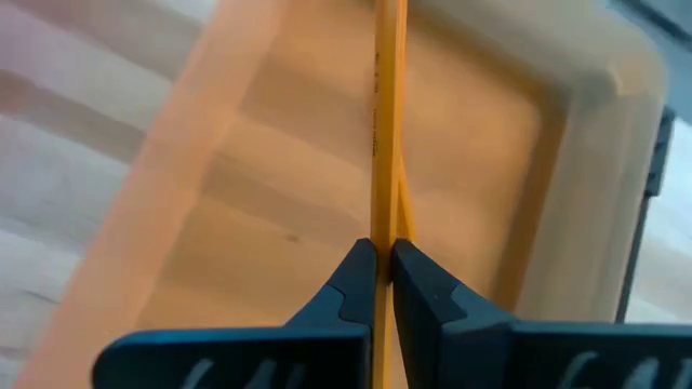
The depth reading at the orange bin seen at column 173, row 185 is 163 mm.
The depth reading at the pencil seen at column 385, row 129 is 94 mm.
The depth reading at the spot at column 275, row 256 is 174 mm.
